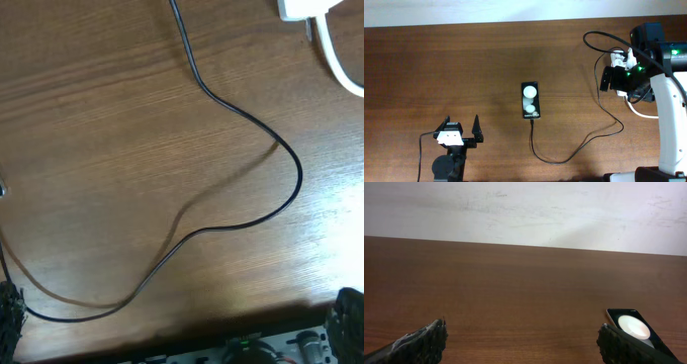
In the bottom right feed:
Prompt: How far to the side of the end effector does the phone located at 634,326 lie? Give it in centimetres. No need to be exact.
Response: right by 21

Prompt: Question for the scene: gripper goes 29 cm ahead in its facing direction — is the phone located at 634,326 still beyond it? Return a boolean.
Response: false

